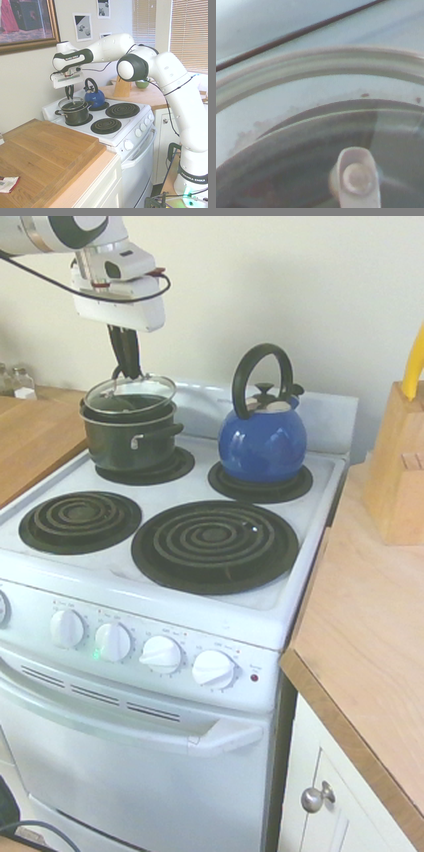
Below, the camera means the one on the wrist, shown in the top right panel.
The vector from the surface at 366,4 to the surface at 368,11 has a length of 0.4 cm.
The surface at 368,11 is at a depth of 31.3 cm.
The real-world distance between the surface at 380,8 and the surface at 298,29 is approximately 4.6 cm.
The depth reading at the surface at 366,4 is 31.3 cm.
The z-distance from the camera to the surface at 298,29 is 29.8 cm.
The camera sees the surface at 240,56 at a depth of 29.7 cm.
